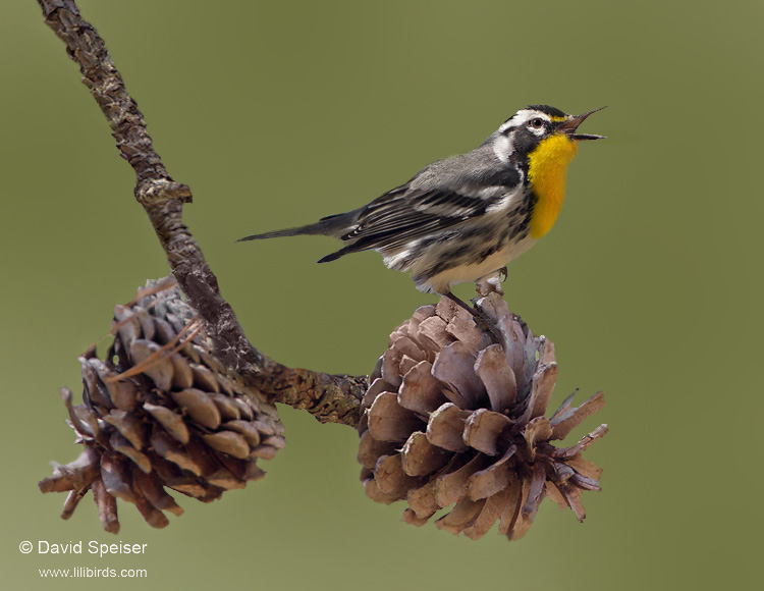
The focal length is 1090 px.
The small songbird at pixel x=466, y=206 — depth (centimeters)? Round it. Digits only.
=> 39
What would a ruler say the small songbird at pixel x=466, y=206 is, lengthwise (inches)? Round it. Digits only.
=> 5
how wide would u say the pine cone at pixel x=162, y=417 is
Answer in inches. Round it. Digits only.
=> 3
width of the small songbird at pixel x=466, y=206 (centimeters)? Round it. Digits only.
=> 4
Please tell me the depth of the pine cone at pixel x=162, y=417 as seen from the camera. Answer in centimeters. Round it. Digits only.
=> 31
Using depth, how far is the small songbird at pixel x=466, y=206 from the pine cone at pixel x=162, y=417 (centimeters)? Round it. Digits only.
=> 14
